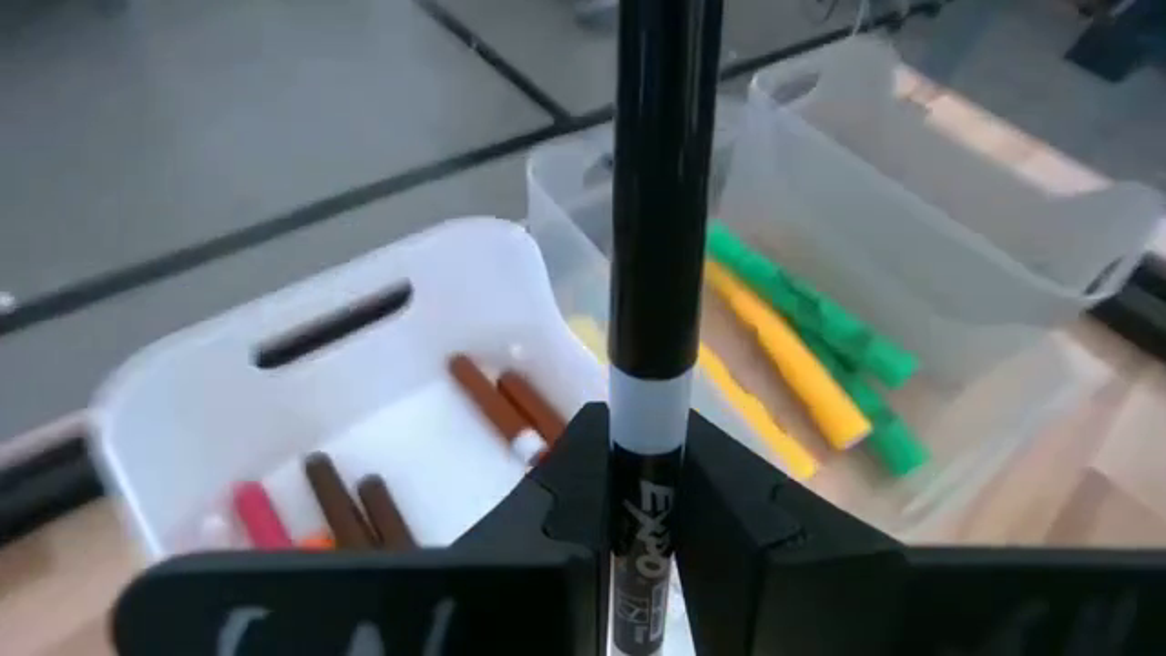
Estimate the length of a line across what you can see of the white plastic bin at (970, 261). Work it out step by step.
Physical size ≈ 17.5 cm
Edge pixels: (745, 118), (1088, 307)
Size in pixels = √((1088 - 745)² + (307 - 118)²) = 392 px
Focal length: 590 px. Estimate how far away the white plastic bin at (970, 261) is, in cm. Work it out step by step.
Depth = focal length × physical size / size in pixels = 590 × 17.5 / 392 = 26.3 cm
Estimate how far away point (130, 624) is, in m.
0.035
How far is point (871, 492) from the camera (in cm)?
26.8
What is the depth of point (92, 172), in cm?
140.4
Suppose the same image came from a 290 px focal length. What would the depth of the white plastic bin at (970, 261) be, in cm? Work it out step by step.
Depth = focal length × physical size / size in pixels = 290 × 17.5 / 392 = 12.9 cm
